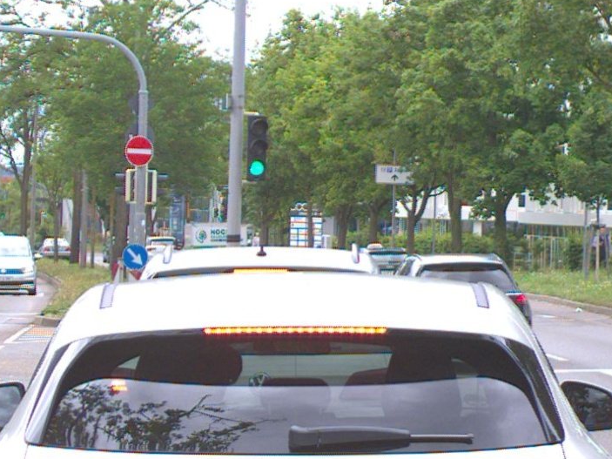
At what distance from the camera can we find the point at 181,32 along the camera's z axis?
6641cm

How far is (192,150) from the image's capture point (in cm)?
6710

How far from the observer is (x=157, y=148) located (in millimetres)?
58998

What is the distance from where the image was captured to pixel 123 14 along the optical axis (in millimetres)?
67083

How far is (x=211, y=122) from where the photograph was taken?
68285 mm

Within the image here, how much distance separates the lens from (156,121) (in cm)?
6517

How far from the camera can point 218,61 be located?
2656 inches

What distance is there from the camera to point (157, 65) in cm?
6559
